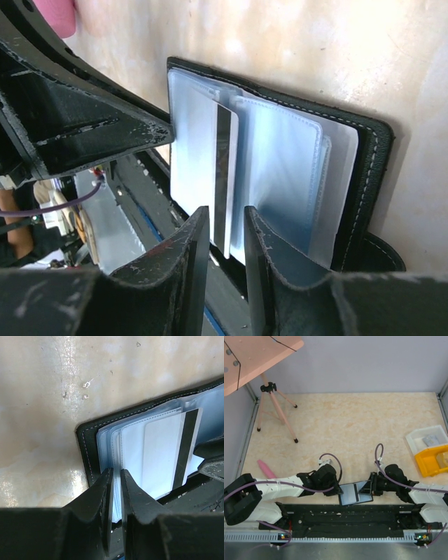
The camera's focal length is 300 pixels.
Is the striped card seen at (223, 154) nearer to the point the photo was taken from than the spot at (441, 119)? True or false?
false
Is the spot at (342, 55) nearer to the point the photo was taken from than the spot at (23, 88)? True or false?
true
Is the spot at (66, 14) nearer to the point the photo was taken from than the spot at (207, 29)? True or false?
false
Is the spot at (30, 95) nearer to the point the photo was taken from than the spot at (356, 245)? True or false?
false
Find the distance between the spot at (342, 55) and the spot at (66, 14). Measure in centimeters.
38 cm
